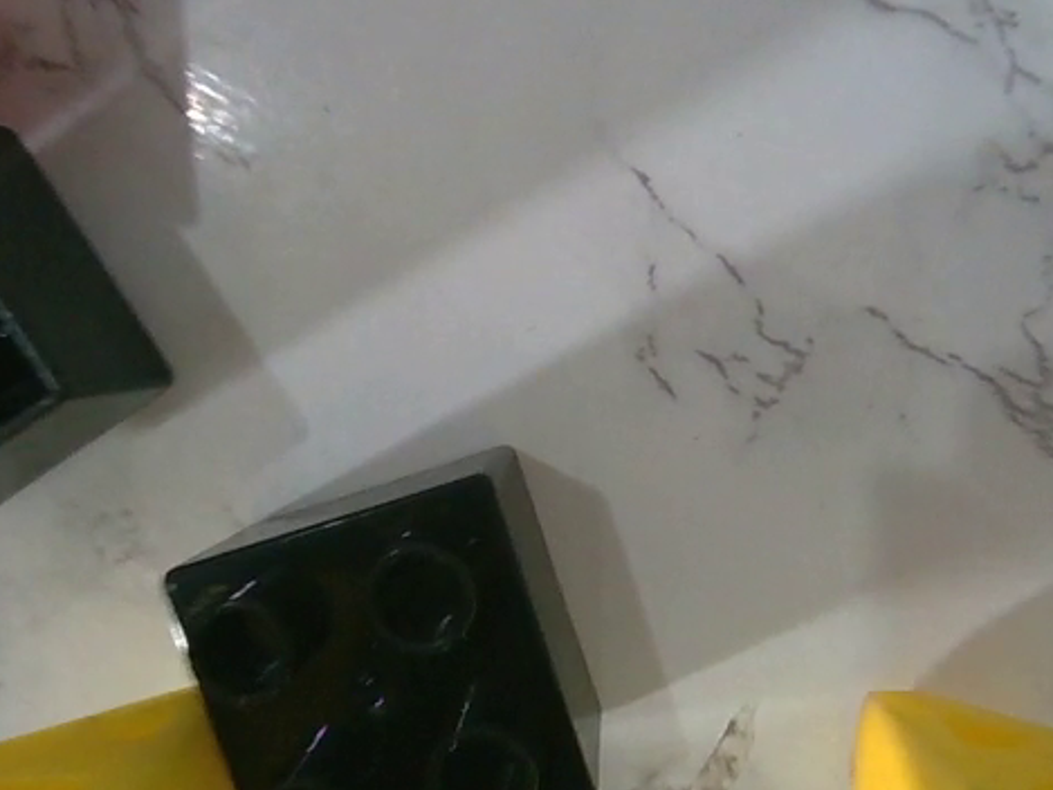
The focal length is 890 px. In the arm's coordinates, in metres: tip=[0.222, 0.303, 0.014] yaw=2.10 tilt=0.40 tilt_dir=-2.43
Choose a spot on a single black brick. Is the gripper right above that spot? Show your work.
Single black brick: pixel (387, 667)
Where the gripper would land: (559, 734)
Offset right in the image ≈ -0.014 m
Offset up in the image ≈ 0.013 m
Image right, in the arm's axes = (cos(yaw), sin(yaw)) = (cos(2.10), sin(2.10)) = (-0.505, 0.863)
Image up, in the arm's axes = (-sin(yaw), cos(yaw)) = (-0.863, -0.505)
Move = offset right × image right + offset up × image up = -0.014 × (-0.505, 0.863) + 0.013 × (-0.863, -0.505) = (-0.004, -0.019) m
Target = tip + move = (0.222, 0.303) + (-0.004, -0.019) = (0.218, 0.284) m
Distance to move = √((-0.004)² + (-0.019)²) = 0.019 m
Lined up (within 0.02 m)? 0.019 < 0.02, so yes
